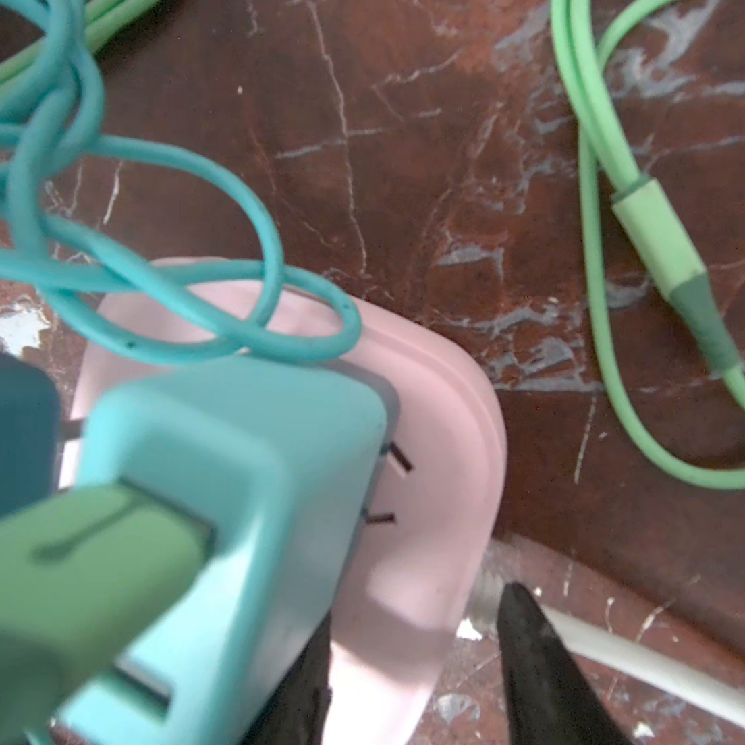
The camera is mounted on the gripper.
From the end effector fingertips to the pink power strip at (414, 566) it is 9 mm.
